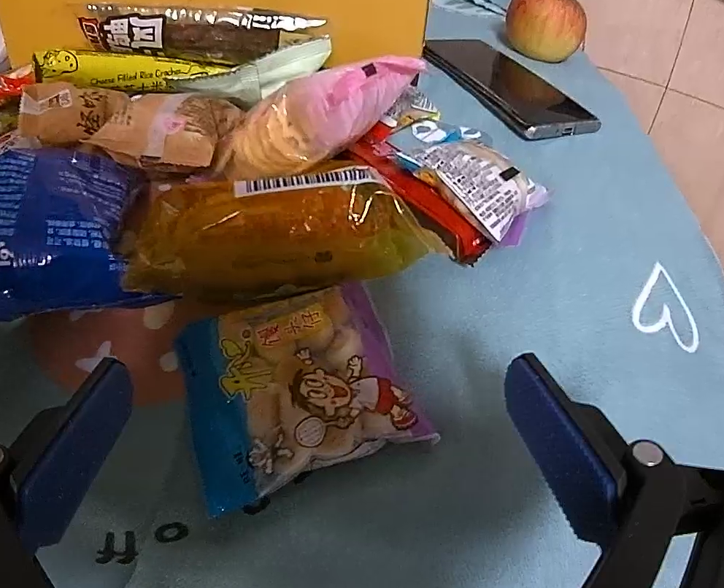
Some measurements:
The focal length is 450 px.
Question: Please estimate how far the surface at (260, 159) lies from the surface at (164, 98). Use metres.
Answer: Somewhere around 0.06 m.

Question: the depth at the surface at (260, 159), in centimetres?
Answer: 16 cm from the camera.

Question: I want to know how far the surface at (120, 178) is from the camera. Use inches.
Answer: Looks like 6 in.

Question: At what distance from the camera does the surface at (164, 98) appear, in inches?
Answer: Looks like 7 in.

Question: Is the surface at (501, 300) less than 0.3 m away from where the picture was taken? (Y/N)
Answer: Y

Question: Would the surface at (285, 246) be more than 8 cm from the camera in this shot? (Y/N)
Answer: Y

